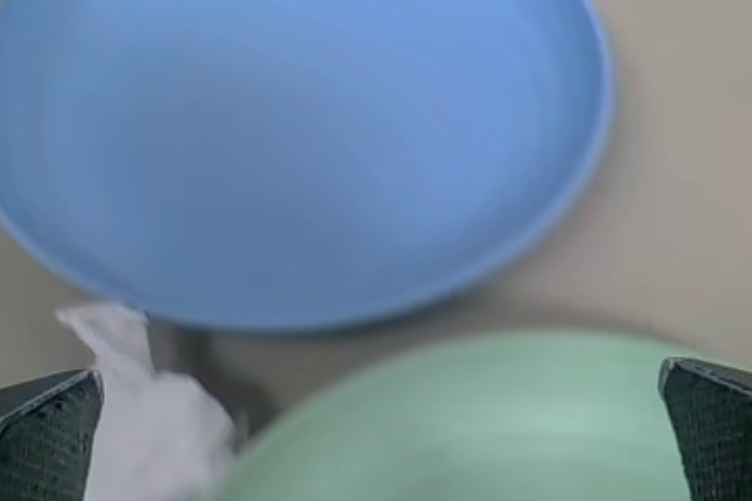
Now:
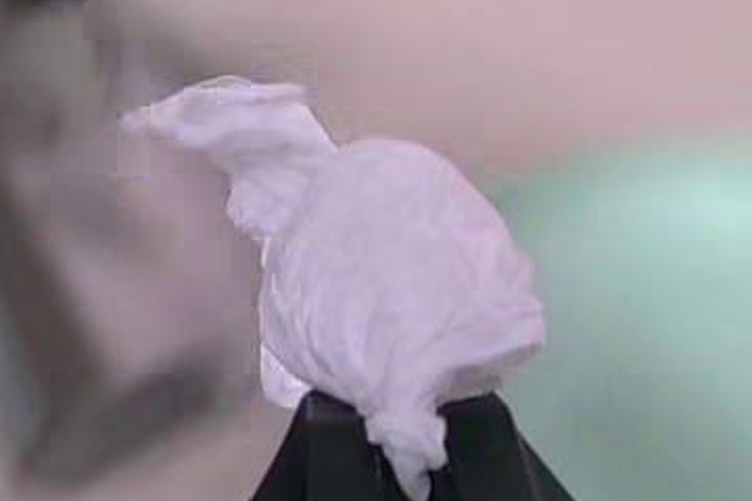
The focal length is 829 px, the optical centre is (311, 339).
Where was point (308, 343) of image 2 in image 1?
moved
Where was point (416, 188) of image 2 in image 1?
moved
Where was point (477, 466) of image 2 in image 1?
on the gripper
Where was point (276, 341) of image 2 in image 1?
moved
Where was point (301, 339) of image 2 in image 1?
moved
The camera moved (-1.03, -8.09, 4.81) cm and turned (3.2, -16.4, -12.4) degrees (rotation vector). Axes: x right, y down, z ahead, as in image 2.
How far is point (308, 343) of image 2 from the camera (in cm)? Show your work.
Match in image 1: it moved, so can't triangulate
Depth ≈ 8.2 cm
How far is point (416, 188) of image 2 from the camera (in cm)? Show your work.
Match in image 1: it moved, so can't triangulate
Depth ≈ 8.9 cm
